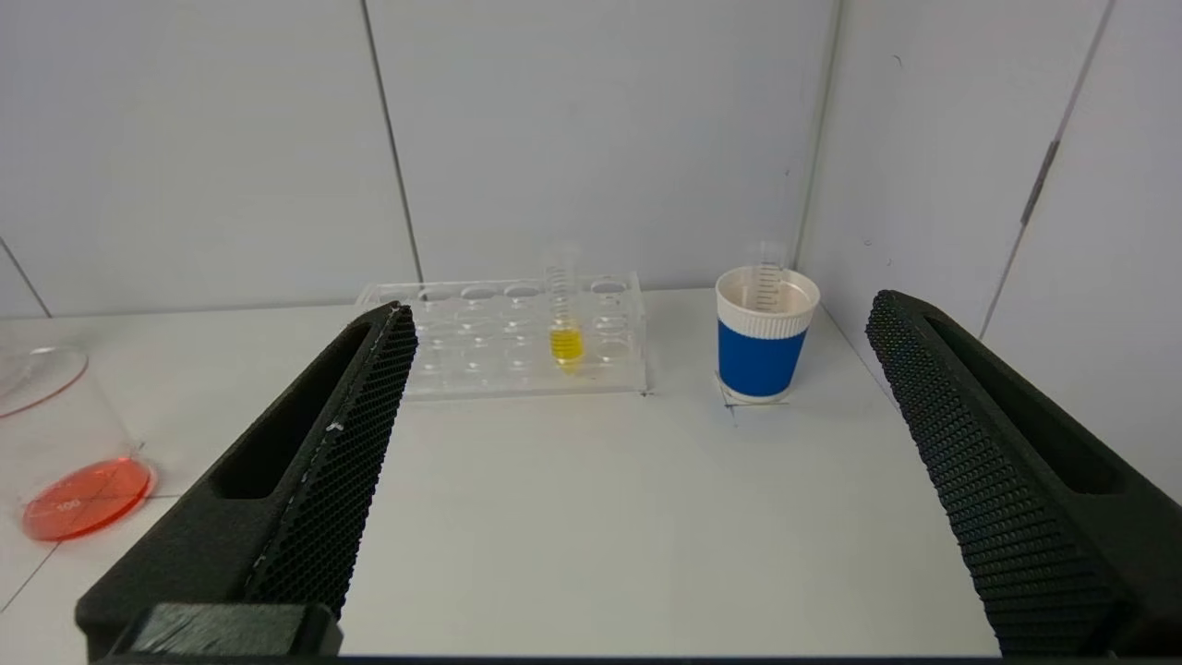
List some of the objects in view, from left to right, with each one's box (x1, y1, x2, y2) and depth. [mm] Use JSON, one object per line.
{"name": "clear beaker", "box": [0, 346, 155, 541], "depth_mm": 373}
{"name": "clear test tube rack", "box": [356, 272, 646, 400], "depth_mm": 518}
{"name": "blue and white cup", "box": [716, 267, 820, 404], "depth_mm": 445}

